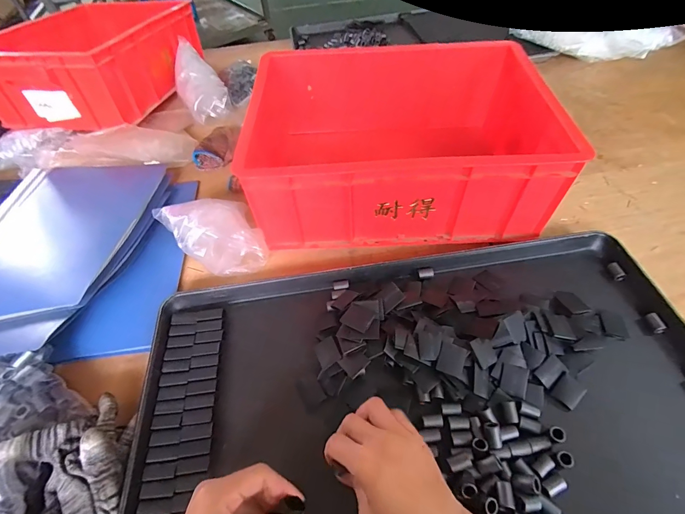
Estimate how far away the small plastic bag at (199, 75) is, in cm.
74.2
